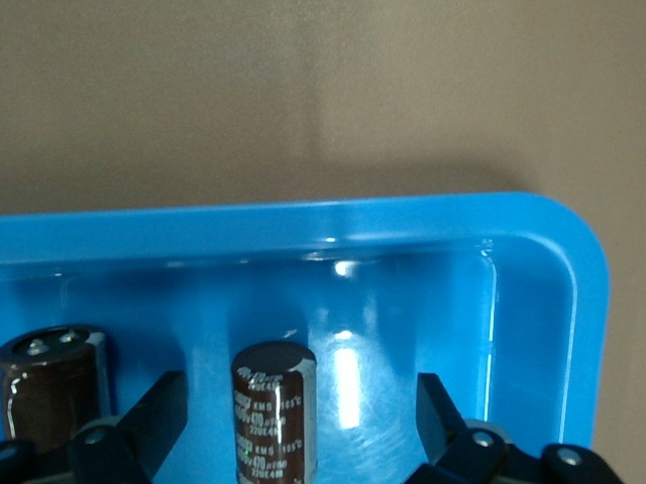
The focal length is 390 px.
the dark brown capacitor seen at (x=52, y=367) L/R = left
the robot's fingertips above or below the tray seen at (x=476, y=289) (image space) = below
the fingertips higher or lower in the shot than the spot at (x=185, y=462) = higher
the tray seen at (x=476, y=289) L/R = right
